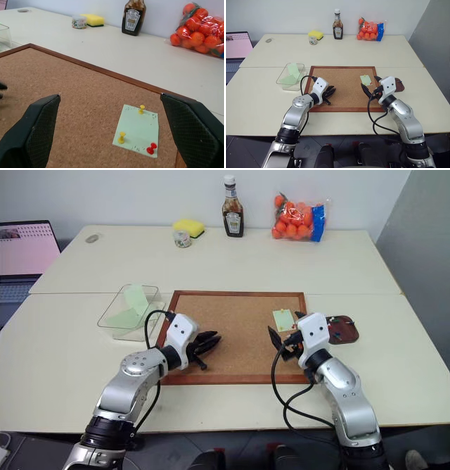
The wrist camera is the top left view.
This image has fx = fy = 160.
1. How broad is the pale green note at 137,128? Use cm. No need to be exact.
5 cm
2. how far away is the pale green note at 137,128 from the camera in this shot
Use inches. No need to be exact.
8 in
